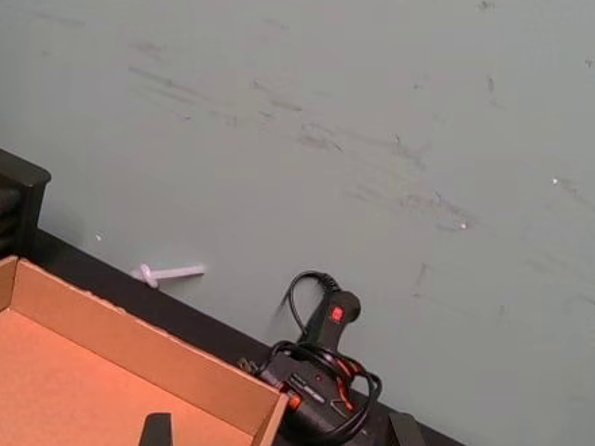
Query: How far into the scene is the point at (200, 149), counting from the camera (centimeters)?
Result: 41 cm
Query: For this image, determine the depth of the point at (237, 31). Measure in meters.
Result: 0.38 m
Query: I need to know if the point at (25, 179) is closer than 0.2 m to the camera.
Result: No
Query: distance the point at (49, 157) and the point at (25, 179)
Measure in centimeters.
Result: 12 cm
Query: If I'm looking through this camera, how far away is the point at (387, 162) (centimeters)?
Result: 38 cm
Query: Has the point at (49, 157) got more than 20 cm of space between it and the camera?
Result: Yes
